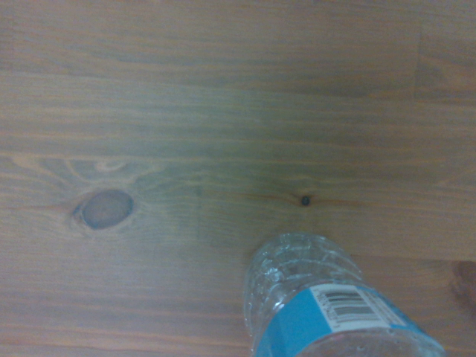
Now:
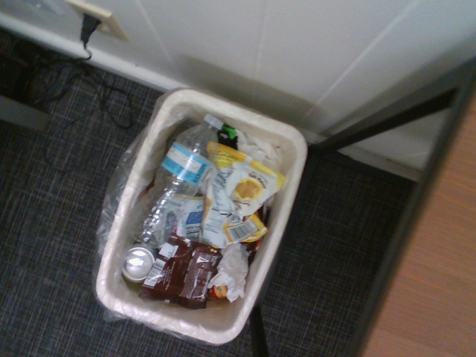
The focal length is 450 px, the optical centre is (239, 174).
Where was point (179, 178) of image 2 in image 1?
out of view
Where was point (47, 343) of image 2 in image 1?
out of view
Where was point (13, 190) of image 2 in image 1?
out of view
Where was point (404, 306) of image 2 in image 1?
out of view
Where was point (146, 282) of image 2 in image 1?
out of view
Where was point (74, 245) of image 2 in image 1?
out of view
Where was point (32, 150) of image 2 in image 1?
out of view
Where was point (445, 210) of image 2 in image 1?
out of view
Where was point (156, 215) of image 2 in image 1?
out of view
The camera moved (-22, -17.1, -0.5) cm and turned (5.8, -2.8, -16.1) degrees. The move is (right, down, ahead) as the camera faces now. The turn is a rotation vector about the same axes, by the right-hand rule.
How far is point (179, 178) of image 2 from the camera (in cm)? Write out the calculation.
In image 1: out of view, so can't triangulate
Depth ≈ 66.8 cm
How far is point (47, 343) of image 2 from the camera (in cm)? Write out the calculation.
In image 1: out of view, so can't triangulate
Depth ≈ 99.8 cm
